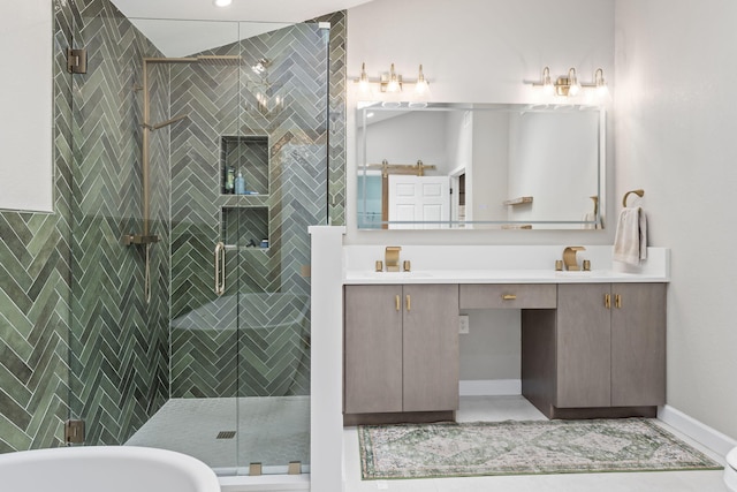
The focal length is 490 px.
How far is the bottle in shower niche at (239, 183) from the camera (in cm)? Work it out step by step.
Opposite edges: (240, 169), (239, 194)
True size ≈ 10.7 cm
Apparent size = sqrt((240 - 239)^2 + (194 - 169)^2) = 25 px
Distance = focal length * true size / apparent size = 490 * 10.7 / 25 = 209.7 cm
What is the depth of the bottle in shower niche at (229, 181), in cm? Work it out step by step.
Opposite edges: (230, 166), (229, 193)
True size ≈ 11.6 cm
Apparent size = sqrt((230 - 229)^2 + (193 - 166)^2) = 27 px
Distance = focal length * true size / apparent size = 490 * 11.6 / 27 = 210.5 cm
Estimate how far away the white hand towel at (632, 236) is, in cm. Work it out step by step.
Opposite edges: (630, 206), (630, 265)
True size ≈ 36.1 cm
Apparent size = 265 - 206 = 59 px
Distance = focal length * true size / apparent size = 490 * 36.1 / 59 = 299.8 cm
